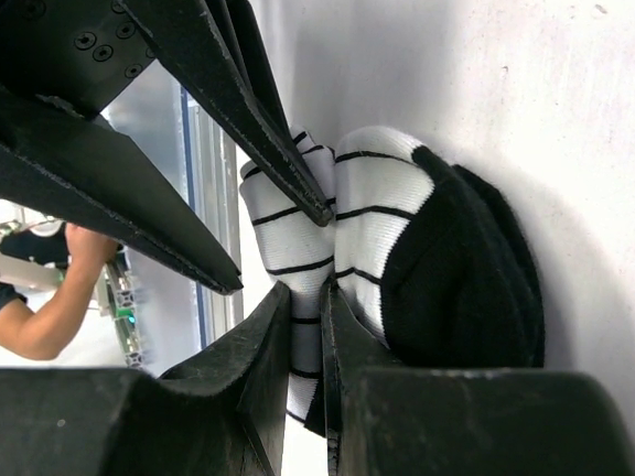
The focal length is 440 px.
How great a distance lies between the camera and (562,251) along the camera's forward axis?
0.285 feet

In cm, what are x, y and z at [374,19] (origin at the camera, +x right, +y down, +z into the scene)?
(1.7, -6.4, 12.6)

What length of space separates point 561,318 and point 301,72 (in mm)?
125

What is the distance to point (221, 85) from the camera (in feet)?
0.33

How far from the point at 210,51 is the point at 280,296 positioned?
0.07m

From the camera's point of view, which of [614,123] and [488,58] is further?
[488,58]

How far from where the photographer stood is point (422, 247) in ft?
0.34

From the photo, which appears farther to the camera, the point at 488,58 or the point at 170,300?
the point at 170,300

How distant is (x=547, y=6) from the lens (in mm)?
83

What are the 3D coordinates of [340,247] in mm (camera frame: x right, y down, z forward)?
(7, 3, 134)

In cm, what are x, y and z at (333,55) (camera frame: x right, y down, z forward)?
(0.5, -6.2, 14.7)

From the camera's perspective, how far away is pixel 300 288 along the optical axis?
0.14m

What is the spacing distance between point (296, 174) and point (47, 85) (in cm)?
7.7

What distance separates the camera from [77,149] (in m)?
0.11

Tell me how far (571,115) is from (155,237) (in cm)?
10.0

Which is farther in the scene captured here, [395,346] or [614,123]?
[395,346]

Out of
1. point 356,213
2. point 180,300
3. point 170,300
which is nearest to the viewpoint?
point 356,213

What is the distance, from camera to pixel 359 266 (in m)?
0.13

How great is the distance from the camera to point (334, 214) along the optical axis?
134 mm

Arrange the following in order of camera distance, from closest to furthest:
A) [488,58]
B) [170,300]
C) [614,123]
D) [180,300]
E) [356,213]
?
[614,123] < [488,58] < [356,213] < [180,300] < [170,300]

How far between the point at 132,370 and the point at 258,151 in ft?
0.27

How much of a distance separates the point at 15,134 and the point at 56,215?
0.068ft

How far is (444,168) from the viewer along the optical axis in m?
0.10
